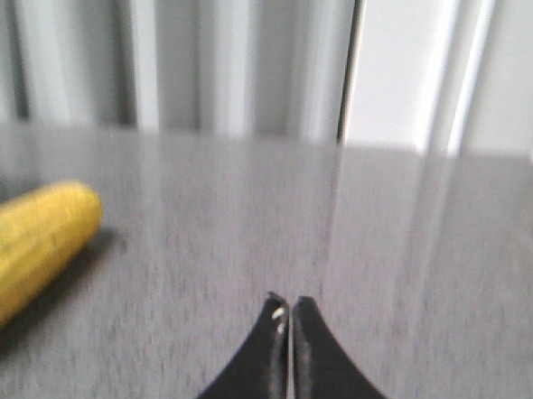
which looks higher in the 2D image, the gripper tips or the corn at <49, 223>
the corn at <49, 223>
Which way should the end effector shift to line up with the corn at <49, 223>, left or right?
left
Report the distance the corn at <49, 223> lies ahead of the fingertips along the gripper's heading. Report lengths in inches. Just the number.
6.0
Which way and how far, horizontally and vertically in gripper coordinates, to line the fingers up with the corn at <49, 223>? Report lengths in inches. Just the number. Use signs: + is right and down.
(-5.7, 1.3)
